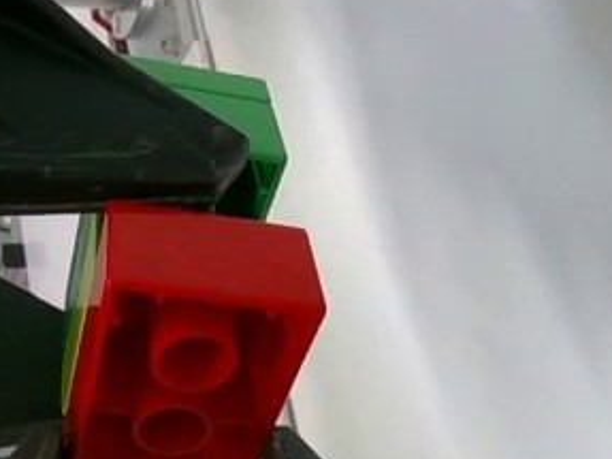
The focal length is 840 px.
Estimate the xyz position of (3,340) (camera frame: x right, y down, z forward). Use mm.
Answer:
(-68, 25, 181)

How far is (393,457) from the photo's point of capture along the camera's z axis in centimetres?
30.8

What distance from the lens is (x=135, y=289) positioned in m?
0.112

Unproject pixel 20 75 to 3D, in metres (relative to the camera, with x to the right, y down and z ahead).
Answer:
(-0.045, -0.024, 0.131)

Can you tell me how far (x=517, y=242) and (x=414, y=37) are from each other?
3.31 inches

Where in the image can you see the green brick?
(239, 122)

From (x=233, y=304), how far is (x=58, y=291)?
0.672m

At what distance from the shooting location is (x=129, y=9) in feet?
1.668

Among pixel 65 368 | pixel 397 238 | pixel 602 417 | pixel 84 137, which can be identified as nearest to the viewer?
pixel 84 137

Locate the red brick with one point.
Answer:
(186, 378)

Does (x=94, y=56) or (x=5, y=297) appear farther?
(x=5, y=297)

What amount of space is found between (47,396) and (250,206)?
0.214 feet

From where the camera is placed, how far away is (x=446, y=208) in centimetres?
28.2

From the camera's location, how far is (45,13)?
13.8cm

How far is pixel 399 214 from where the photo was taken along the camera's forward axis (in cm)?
30.5

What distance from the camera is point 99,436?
0.128m

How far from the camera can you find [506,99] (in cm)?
26.0

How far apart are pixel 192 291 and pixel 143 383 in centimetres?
1.9

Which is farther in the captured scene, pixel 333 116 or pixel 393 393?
pixel 333 116
